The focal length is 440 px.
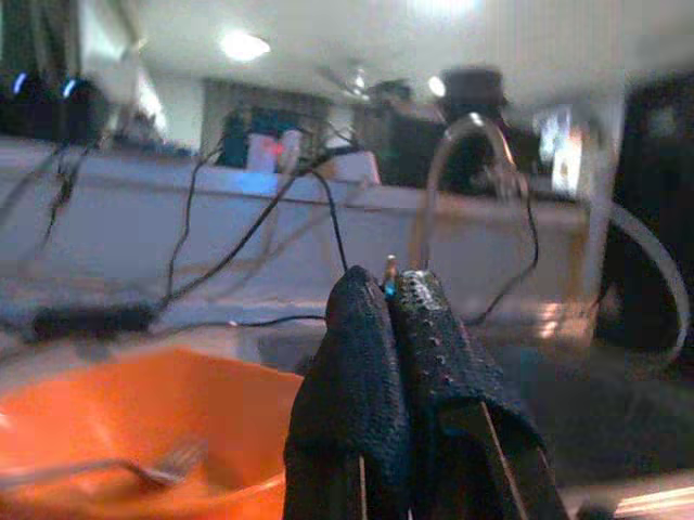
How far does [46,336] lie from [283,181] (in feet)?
1.134

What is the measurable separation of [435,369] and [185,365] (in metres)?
0.310

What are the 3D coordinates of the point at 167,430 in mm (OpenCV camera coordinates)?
(-124, 115, 300)

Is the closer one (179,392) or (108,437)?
(108,437)

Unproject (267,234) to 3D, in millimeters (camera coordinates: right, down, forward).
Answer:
(-120, -41, 642)

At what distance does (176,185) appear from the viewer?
0.581 meters

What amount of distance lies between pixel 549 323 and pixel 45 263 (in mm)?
811

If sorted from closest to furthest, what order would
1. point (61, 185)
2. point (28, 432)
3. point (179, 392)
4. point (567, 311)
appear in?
point (28, 432) → point (179, 392) → point (61, 185) → point (567, 311)

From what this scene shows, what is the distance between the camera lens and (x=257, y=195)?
61.7 centimetres

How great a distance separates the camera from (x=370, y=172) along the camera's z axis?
0.645 m

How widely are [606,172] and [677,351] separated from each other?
0.291 m

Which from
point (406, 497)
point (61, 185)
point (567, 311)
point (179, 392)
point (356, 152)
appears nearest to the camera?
point (406, 497)

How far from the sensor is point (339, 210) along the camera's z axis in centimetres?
65.9

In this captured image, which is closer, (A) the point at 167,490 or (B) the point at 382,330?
(B) the point at 382,330

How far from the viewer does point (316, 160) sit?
65.8 cm

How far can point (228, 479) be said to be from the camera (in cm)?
27.0

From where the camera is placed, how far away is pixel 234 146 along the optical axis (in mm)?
668

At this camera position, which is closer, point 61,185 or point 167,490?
point 167,490

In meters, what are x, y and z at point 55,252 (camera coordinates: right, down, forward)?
(-0.376, -0.013, 0.562)

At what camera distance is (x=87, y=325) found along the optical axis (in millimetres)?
535

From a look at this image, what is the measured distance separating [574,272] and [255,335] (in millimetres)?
600

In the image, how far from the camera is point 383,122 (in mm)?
814

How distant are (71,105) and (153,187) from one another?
160mm
